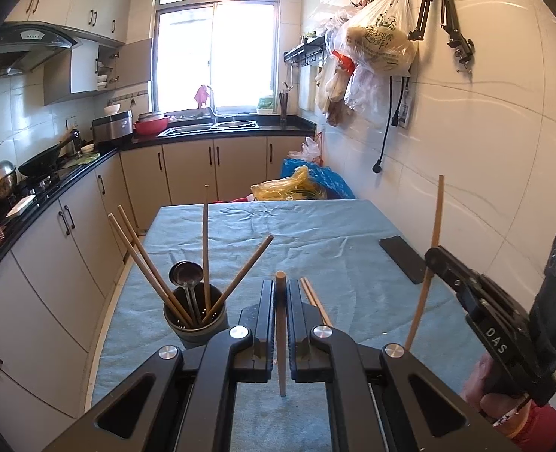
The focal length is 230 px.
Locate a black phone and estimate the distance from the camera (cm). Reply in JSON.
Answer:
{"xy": [404, 259], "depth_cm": 49.9}

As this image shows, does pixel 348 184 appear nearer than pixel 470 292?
No

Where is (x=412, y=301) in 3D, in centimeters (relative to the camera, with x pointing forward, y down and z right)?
(39.6, 15.4, 27.5)

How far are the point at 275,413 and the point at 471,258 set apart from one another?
56.9 centimetres

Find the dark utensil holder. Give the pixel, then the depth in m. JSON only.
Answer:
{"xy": [196, 319], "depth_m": 0.288}

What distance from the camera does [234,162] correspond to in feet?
5.091

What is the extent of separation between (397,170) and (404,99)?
26.4 cm

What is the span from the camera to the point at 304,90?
153.0 centimetres

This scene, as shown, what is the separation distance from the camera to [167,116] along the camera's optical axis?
1648 millimetres

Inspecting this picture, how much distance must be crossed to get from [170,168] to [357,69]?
1.350m

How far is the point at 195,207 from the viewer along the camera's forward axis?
67.5 centimetres

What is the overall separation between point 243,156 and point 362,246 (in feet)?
3.983

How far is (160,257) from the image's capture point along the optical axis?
473mm

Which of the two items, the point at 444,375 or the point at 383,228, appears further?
the point at 383,228

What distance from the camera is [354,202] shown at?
0.754m

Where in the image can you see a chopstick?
(281,336)

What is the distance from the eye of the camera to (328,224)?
626 mm

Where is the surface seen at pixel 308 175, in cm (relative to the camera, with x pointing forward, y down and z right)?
(106.5, -23.8, 14.5)

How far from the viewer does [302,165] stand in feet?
3.687

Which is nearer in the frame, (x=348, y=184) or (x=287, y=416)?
(x=287, y=416)
